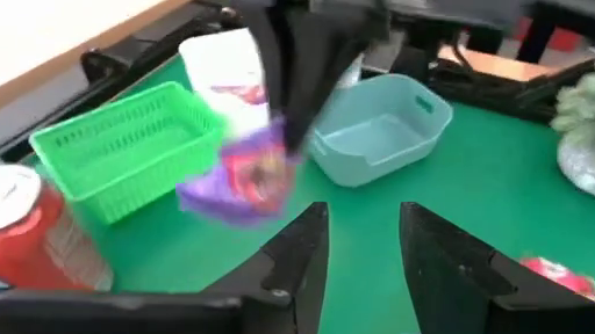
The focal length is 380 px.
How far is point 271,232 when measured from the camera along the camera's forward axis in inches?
14.07

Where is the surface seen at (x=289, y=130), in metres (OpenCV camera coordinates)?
(-0.004, -0.019, 0.192)

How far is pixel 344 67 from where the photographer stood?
181 mm

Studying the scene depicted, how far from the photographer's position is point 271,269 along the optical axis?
6.6 cm

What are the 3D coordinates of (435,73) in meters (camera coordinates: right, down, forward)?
(0.198, -0.135, 0.526)

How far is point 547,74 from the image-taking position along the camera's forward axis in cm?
44.9

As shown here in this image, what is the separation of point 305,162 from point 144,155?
0.584 ft

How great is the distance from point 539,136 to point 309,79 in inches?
16.22

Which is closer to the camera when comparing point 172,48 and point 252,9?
point 252,9

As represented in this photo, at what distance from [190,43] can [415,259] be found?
43.3 cm

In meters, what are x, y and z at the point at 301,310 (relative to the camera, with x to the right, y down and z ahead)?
(0.001, 0.024, 0.063)

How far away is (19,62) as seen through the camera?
0.530 meters

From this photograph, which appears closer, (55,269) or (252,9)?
(252,9)

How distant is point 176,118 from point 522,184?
1.319ft

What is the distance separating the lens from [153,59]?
0.563 meters

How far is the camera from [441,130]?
39.2 cm

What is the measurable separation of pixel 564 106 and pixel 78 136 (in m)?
0.505

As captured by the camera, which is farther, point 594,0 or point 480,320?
point 594,0

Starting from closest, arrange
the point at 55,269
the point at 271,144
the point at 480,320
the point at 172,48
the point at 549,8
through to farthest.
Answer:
the point at 480,320 → the point at 271,144 → the point at 55,269 → the point at 172,48 → the point at 549,8

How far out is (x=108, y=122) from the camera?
40.8 cm

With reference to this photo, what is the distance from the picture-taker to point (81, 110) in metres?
0.478

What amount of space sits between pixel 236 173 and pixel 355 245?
19.1 cm

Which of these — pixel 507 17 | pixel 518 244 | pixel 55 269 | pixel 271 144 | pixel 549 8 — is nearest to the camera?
pixel 507 17
